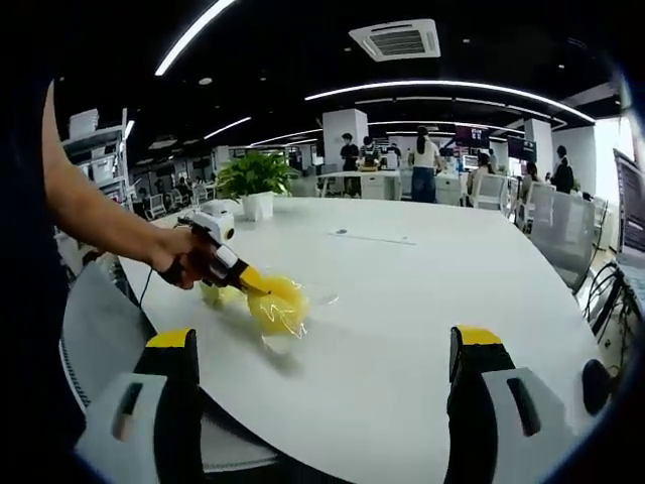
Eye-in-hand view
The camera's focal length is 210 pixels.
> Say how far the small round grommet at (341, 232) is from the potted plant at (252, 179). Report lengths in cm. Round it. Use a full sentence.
distance from the small round grommet at (341, 232) to the potted plant at (252, 179) is roughly 45 cm
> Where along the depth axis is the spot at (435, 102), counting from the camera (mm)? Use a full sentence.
The spot at (435, 102) lies at roughly 3757 mm from the camera.
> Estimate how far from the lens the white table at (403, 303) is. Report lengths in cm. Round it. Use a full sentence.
The white table at (403, 303) appears at a camera distance of 34 cm.
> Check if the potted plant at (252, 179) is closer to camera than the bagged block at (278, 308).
no
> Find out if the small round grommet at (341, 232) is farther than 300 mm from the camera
yes
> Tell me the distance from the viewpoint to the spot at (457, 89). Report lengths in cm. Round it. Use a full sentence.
Relative to the camera, the spot at (457, 89) sits at a depth of 280 cm.
